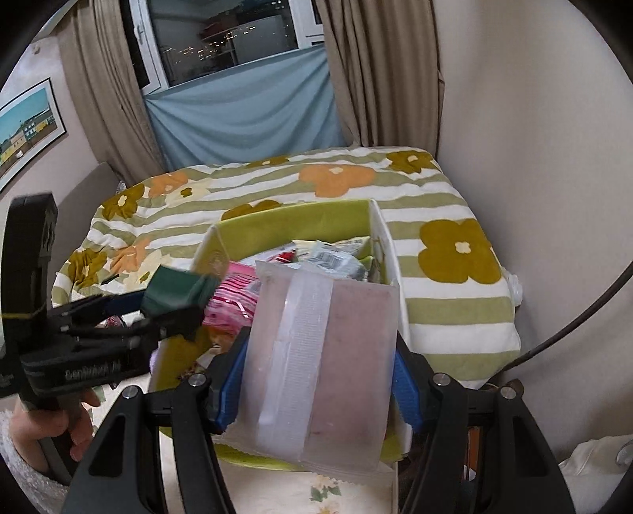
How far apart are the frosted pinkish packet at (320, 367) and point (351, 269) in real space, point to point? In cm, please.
~15.3 cm
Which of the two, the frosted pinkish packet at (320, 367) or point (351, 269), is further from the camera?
point (351, 269)
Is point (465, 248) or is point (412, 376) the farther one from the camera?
point (465, 248)
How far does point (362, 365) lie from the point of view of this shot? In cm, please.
~9.2 cm
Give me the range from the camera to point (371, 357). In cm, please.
~9.4 cm
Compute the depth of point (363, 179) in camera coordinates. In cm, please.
~86.1 cm
